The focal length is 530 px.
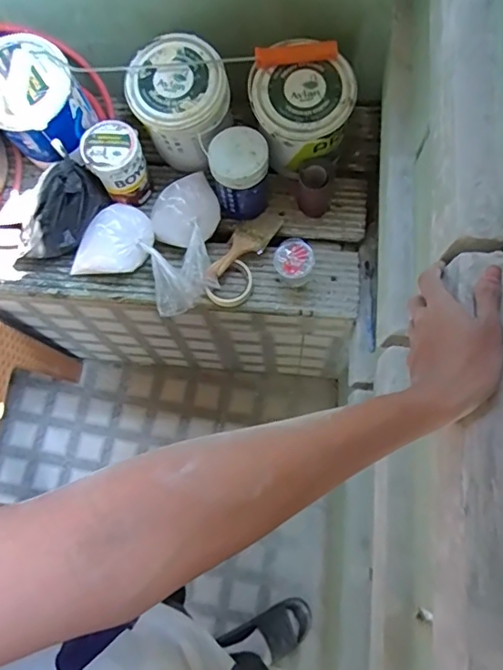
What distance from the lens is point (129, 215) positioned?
1.038m

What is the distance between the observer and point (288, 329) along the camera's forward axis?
3.842 ft

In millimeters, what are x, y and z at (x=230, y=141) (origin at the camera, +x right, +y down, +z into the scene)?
(-39, -354, 964)

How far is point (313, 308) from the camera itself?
3.419 feet

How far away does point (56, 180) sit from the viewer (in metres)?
0.970

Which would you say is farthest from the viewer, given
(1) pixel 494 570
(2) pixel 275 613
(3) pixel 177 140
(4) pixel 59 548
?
(2) pixel 275 613

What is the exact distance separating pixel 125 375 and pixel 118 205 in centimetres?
67.0

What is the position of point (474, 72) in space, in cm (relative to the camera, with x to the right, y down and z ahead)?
(21.5, -25.4, 51.0)

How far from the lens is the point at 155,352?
56.80 inches

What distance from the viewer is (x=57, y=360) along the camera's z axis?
146.6cm

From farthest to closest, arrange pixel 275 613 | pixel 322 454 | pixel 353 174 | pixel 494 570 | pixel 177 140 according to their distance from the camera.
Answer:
pixel 275 613 > pixel 353 174 > pixel 177 140 > pixel 494 570 > pixel 322 454

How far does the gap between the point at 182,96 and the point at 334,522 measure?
1.101 m

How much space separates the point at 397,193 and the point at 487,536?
1.825 feet

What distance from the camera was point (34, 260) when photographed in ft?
3.480

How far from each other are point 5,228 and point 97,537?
99.0 centimetres

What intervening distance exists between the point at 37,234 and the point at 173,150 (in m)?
0.311

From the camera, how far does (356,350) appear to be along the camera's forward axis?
1.027 meters

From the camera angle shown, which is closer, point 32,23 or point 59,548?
point 59,548

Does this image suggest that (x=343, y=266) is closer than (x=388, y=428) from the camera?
No

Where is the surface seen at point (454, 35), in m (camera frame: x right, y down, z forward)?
(0.207, -0.305, 0.538)

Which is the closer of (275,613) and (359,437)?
(359,437)

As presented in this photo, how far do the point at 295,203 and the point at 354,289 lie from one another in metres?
0.225

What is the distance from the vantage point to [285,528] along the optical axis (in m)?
1.495
